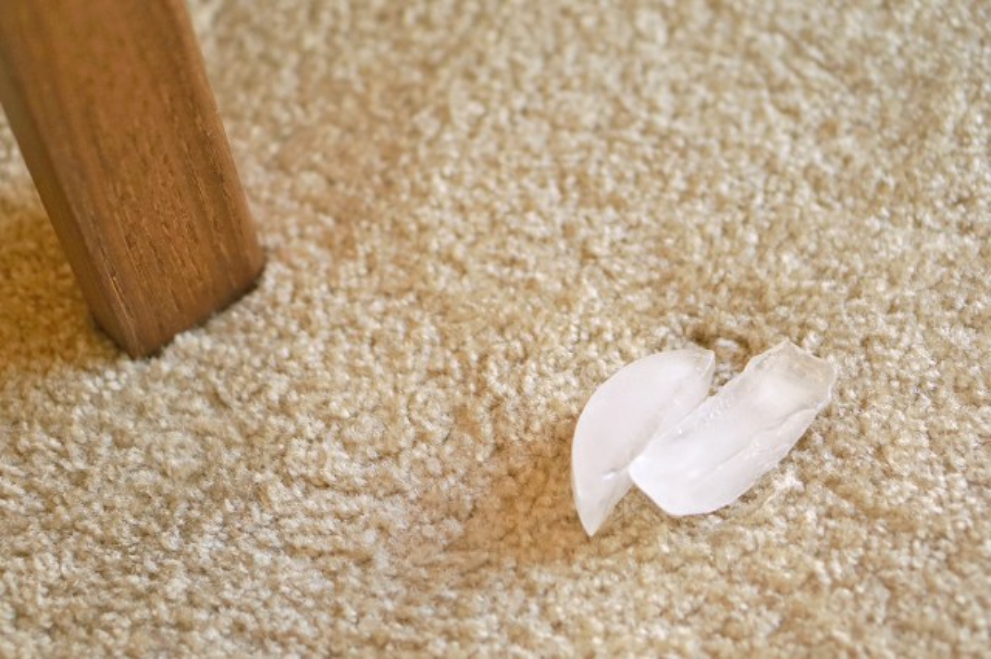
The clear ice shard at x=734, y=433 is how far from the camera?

46.5 centimetres.

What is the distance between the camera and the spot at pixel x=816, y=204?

52.2 centimetres.

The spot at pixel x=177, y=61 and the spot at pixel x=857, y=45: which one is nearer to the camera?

The spot at pixel x=177, y=61.

